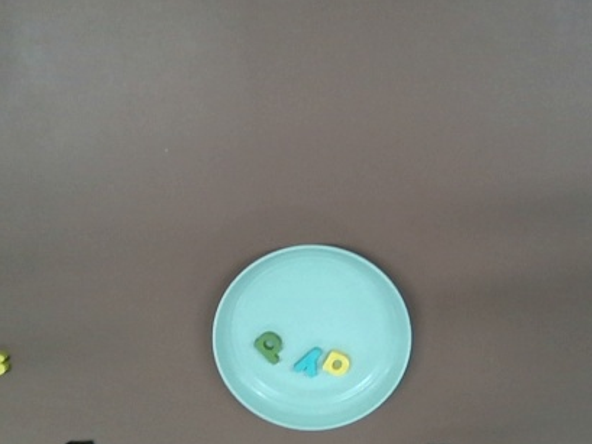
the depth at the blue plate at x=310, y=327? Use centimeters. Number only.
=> 57.7
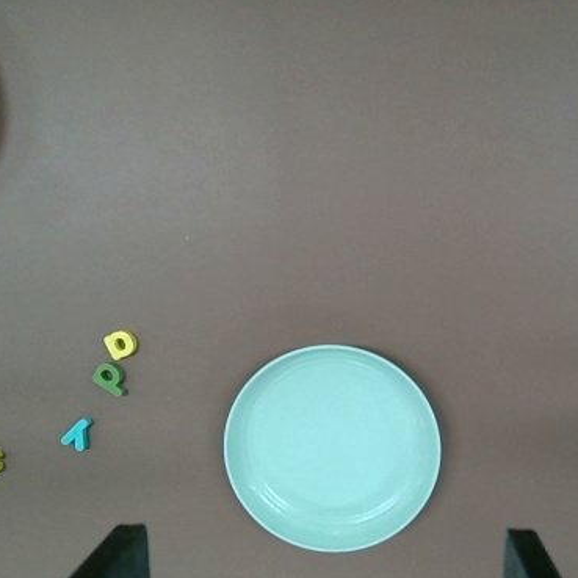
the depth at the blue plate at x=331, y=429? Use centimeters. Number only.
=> 57.0
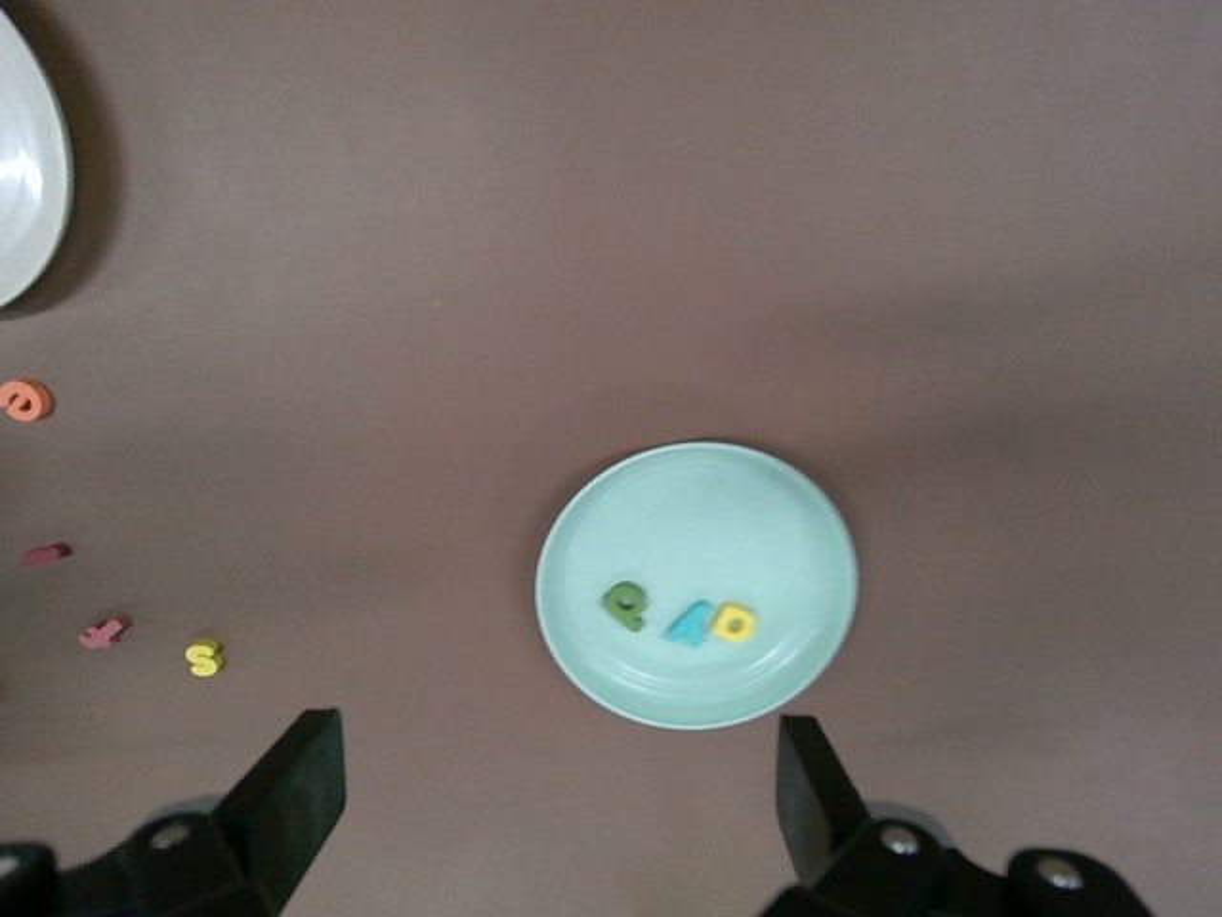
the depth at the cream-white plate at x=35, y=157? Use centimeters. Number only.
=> 40.5
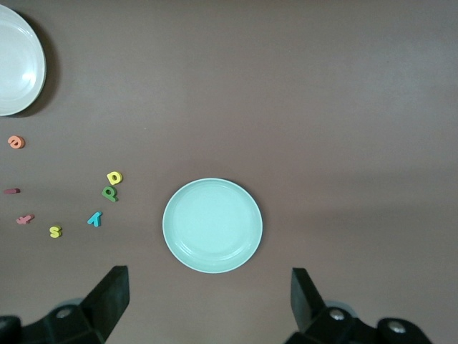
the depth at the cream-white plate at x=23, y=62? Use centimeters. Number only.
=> 52.6
